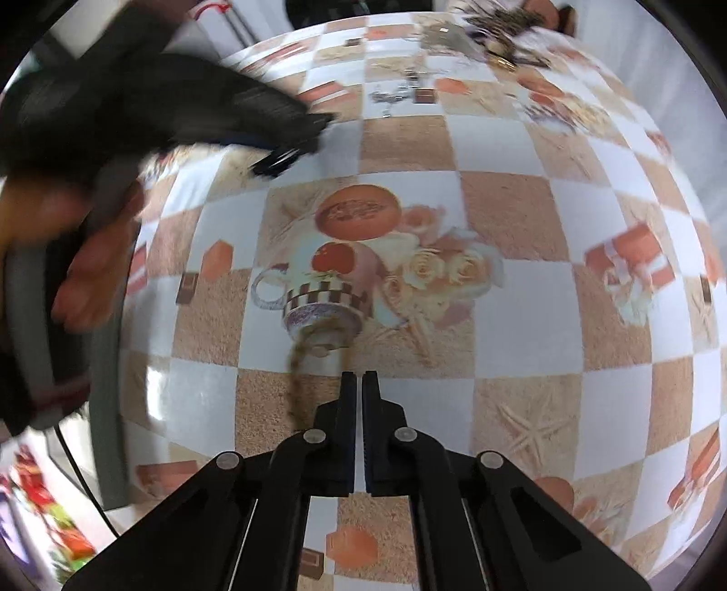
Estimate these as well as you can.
the point at (357, 215)/the point at (551, 428) farther from lens: point at (357, 215)
camera-to-clip seen at (282, 157) distance (inches): 6.8
distance camera to the point at (317, 512) (inches): 4.9
nearer item, the point at (271, 205) vs the point at (350, 257): point at (350, 257)
closer to viewer the point at (202, 193) vs the point at (226, 313): point at (226, 313)
direct distance the point at (271, 205)–the clip seen at (282, 157) (inches): 1.4
